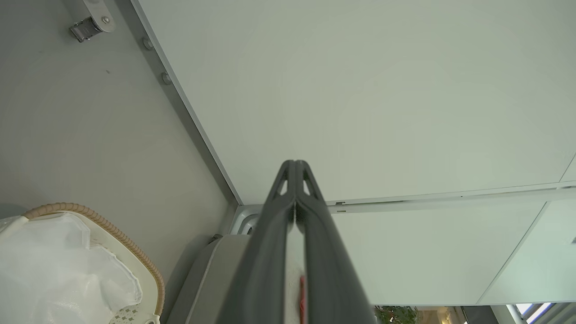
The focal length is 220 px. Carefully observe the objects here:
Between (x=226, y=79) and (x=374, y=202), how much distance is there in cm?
69.3

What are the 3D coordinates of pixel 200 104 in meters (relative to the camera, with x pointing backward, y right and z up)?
(-0.680, -0.276, 0.211)

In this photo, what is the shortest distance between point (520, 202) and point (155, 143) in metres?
1.207

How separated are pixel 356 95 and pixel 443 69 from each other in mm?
225

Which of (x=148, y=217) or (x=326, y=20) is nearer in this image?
(x=326, y=20)

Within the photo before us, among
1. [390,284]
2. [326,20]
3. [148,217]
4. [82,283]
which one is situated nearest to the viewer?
[82,283]

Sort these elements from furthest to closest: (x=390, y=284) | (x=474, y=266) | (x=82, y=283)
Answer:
1. (x=390, y=284)
2. (x=474, y=266)
3. (x=82, y=283)

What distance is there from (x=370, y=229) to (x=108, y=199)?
0.906 meters

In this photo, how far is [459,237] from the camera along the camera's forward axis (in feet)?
2.854

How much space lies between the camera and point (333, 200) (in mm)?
867

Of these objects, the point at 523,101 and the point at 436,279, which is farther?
the point at 436,279

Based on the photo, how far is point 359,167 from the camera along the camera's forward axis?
30.15 inches

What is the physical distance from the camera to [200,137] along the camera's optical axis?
2.505 ft

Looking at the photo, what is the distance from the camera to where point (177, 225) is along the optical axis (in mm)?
694

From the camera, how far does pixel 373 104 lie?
0.630m

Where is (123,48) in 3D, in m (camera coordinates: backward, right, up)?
(-0.569, -0.453, 0.336)

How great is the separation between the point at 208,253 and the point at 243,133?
1.429 ft

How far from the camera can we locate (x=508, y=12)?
43.9cm

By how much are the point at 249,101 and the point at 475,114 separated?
2.153ft

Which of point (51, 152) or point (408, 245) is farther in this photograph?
point (408, 245)

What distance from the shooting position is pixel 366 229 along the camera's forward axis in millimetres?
930

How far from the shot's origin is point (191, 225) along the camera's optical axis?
2.487 ft

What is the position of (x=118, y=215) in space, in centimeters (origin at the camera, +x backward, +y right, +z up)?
(-51.1, -41.2, -10.8)
